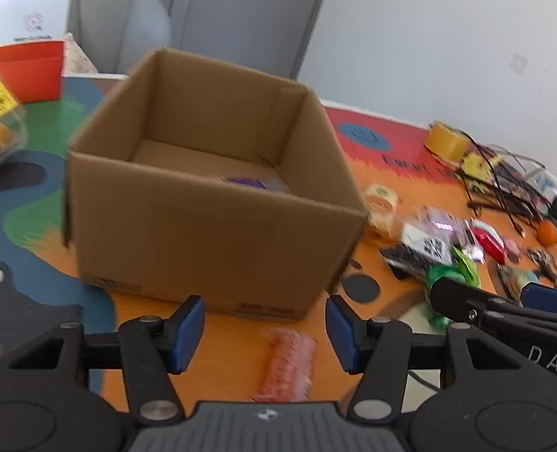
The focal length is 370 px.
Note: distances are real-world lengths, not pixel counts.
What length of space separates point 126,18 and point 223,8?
3.519ft

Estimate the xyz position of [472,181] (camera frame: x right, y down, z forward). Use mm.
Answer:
(332, -74, 556)

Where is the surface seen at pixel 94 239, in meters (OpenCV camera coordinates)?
(-0.095, 0.008, 0.172)

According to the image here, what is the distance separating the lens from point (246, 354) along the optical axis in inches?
8.31

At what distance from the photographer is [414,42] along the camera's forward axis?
118.1 centimetres

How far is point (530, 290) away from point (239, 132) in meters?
0.292

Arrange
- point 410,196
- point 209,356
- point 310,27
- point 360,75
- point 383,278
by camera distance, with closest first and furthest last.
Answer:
1. point 209,356
2. point 383,278
3. point 410,196
4. point 360,75
5. point 310,27

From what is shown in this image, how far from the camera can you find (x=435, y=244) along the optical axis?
1.025 feet

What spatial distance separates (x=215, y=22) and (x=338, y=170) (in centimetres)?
184.5

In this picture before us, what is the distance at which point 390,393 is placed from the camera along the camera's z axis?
0.216 feet

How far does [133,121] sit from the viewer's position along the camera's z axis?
10.99 inches

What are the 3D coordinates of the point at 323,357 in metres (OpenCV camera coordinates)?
(0.030, 0.085, 0.226)

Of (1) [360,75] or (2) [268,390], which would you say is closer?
(2) [268,390]

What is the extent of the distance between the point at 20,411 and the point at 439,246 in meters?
0.329

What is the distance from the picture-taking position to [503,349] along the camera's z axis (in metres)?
0.078

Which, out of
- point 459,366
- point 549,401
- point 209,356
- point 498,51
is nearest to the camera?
point 549,401

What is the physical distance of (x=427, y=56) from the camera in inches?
44.34

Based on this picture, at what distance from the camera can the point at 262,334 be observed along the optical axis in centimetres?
22.6

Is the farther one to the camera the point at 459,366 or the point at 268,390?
the point at 268,390

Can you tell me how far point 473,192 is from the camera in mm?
534

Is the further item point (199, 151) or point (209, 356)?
point (199, 151)

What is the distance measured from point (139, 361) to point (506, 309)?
12.2 cm
